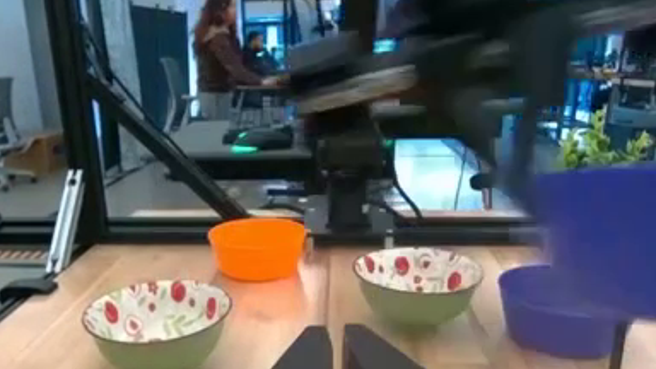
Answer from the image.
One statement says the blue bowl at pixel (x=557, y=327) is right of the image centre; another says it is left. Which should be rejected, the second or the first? the second
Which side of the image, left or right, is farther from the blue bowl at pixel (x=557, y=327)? left
